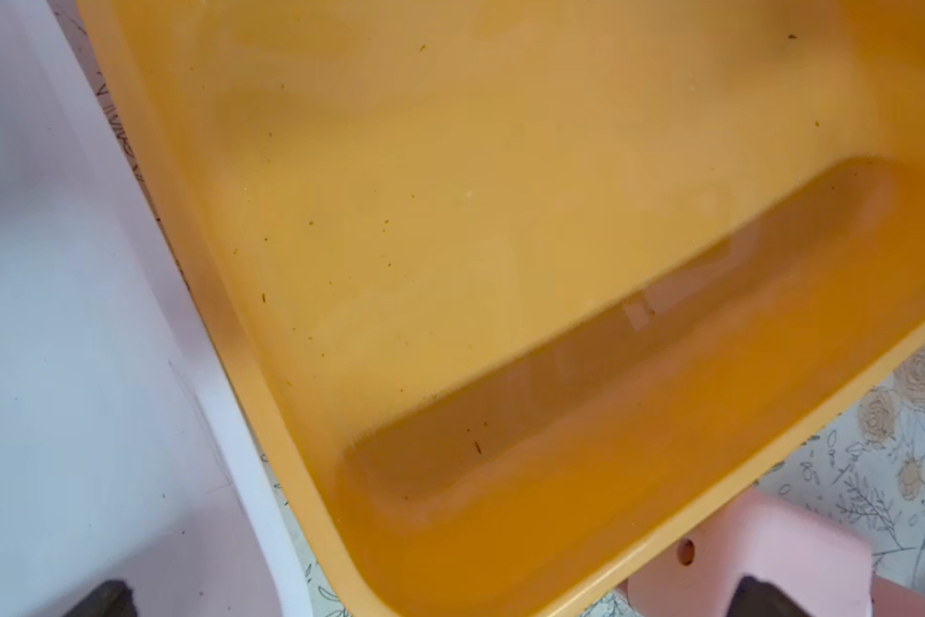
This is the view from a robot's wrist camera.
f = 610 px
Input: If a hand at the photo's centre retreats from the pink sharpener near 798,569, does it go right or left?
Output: Left
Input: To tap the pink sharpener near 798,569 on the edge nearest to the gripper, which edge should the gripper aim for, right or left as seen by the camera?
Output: Left
